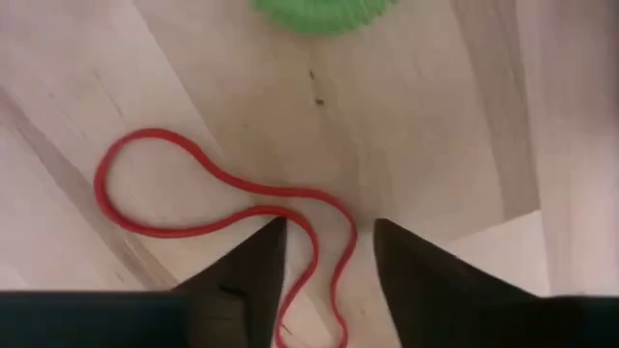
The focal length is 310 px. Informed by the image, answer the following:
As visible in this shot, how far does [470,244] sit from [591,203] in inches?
1.69

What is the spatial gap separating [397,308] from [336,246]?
1.19 inches

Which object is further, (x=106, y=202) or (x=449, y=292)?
(x=106, y=202)

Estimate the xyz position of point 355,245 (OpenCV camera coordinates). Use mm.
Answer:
(17, 24, 110)

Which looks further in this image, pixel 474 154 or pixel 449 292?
pixel 474 154

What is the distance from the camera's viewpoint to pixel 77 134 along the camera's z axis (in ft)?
0.30

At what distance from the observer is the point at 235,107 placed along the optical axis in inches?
3.55

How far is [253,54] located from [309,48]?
0.049 feet

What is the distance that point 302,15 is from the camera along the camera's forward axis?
71 mm

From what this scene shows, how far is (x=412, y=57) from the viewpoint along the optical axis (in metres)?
0.09

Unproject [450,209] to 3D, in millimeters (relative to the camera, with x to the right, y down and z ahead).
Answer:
(49, 11, 107)

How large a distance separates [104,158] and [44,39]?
0.111 feet

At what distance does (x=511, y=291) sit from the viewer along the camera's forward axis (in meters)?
0.06

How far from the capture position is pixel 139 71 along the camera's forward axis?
8.5 cm

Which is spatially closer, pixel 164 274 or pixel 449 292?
pixel 449 292

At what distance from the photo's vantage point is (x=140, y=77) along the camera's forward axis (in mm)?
86

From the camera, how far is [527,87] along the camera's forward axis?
91 mm
